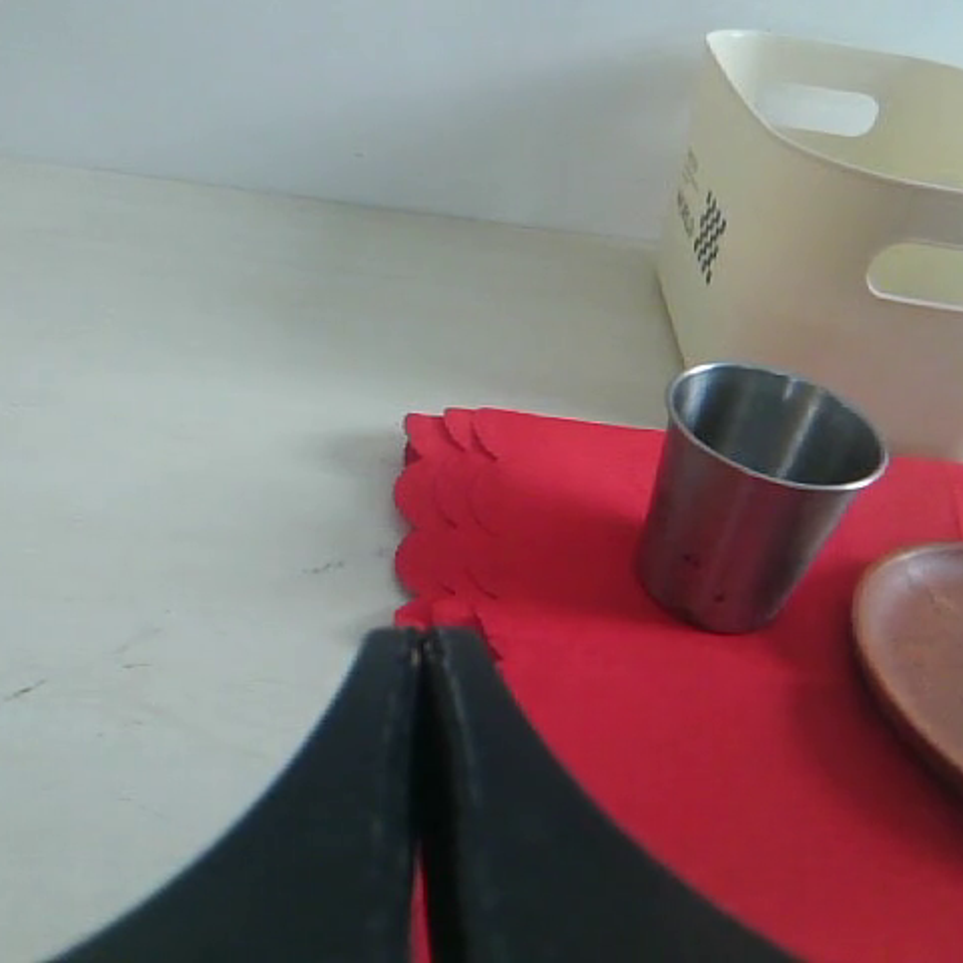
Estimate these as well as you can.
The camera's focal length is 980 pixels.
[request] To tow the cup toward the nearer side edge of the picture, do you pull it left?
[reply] no
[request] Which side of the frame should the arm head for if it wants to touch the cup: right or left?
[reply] right
